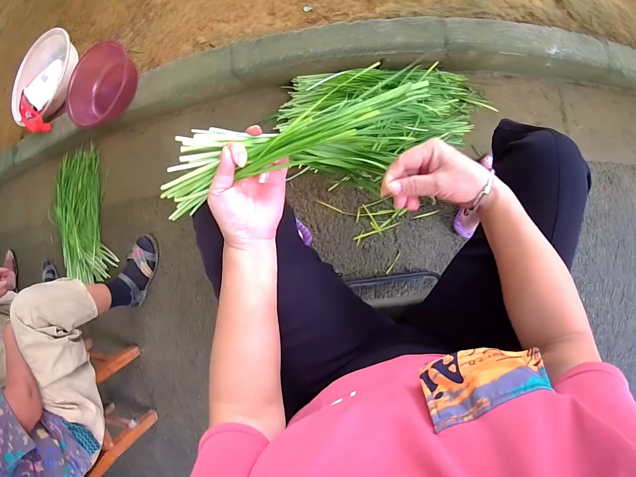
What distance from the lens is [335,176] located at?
2.746 ft

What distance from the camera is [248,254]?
35.1 centimetres

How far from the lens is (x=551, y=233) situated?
317 millimetres

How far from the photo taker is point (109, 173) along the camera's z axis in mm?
952

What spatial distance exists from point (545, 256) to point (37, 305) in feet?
3.039

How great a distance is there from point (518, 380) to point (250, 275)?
0.893ft

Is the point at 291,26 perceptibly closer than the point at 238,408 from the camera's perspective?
No

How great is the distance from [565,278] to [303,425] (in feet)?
0.994

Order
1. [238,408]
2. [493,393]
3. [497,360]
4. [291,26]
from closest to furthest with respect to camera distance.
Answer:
[493,393]
[497,360]
[238,408]
[291,26]

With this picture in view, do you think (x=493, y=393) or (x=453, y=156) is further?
(x=453, y=156)

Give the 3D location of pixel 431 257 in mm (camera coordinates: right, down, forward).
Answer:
(280, 45, 795)

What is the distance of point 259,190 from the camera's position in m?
0.367

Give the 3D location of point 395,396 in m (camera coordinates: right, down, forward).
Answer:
(0.069, 0.137, 0.265)

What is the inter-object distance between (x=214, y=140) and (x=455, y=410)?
0.358 metres

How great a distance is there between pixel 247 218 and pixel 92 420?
703 millimetres

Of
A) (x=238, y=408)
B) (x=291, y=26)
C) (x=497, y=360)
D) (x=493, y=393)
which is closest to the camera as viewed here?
(x=493, y=393)

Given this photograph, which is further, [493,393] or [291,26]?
[291,26]

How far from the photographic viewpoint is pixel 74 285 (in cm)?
64.5

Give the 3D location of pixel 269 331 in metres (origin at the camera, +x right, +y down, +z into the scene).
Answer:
(-0.052, 0.099, 0.349)

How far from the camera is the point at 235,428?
0.893 feet

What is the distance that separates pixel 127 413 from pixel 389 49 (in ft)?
4.669

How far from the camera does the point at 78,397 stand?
578mm

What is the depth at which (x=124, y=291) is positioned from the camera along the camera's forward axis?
0.862 metres
